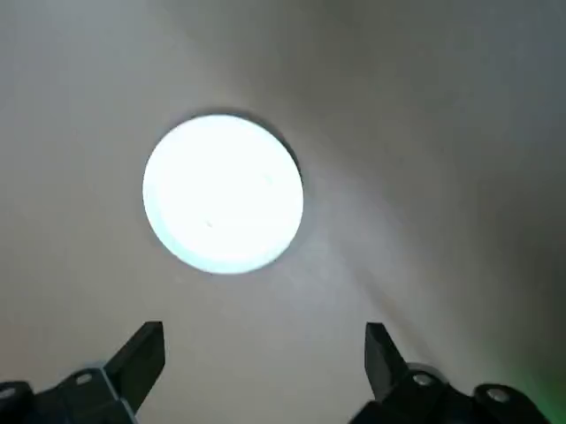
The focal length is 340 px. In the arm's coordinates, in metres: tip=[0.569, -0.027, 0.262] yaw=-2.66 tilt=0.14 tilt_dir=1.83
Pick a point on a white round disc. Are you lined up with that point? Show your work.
White round disc: at (223, 185)
Where the gripper would land: (287, 204)
Offset right in the picture ≈ -0.075 m
Offset up in the picture ≈ 0.022 m
Picture right, in the arm's axes = (cos(yaw), sin(yaw)) = (cos(-2.66), sin(-2.66)) = (-0.886, -0.463)
Picture up, in the arm's axes = (-sin(yaw), cos(yaw)) = (0.463, -0.886)
Move = offset right × picture right + offset up × picture up = -0.075 × (-0.886, -0.463) + 0.022 × (0.463, -0.886) = (0.077, 0.015) m
Goal = tip + move = (0.569, -0.027) + (0.077, 0.015) = (0.646, -0.012) m
Length of the move = √(0.077² + 0.015²) = 0.078 m
Lined up (within 0.02 m)? 0.078 ≥ 0.02, so no
